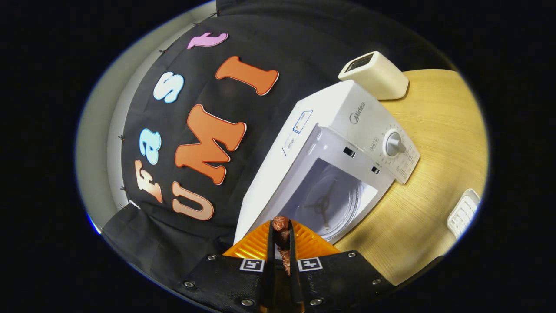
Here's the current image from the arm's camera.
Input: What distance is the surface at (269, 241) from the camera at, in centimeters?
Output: 9.0 centimeters
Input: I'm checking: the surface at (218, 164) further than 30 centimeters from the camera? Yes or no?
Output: Yes
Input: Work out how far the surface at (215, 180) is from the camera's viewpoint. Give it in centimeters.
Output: 66.2 centimeters
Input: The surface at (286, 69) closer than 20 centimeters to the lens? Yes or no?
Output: No
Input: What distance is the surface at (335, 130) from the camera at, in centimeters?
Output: 14.3 centimeters
